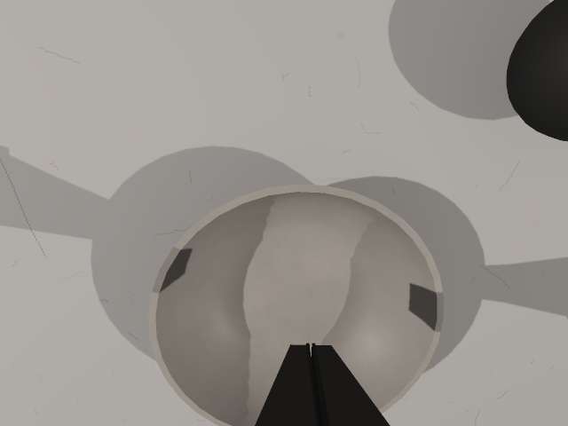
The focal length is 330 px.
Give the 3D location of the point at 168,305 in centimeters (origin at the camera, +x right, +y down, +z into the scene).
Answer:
(-5.2, 4.2, 14.9)

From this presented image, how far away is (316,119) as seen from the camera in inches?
6.15

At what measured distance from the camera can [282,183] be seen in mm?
164

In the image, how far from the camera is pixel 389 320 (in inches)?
6.79

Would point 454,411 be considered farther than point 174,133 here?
Yes

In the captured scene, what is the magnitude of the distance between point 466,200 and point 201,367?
0.159m

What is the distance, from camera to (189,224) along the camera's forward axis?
16.7 cm

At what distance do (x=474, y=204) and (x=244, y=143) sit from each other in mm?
122

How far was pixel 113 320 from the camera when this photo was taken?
18.0 centimetres

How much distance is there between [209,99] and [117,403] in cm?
18.1

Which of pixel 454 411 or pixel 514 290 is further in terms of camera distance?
pixel 454 411

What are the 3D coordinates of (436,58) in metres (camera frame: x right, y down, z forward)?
(0.069, -0.071, 0.152)

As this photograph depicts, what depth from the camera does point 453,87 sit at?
0.511ft

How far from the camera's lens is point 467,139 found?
0.163 m

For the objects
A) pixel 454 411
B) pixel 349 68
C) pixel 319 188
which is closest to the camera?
pixel 319 188

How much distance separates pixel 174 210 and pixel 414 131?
0.403ft

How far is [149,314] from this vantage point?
5.55 inches
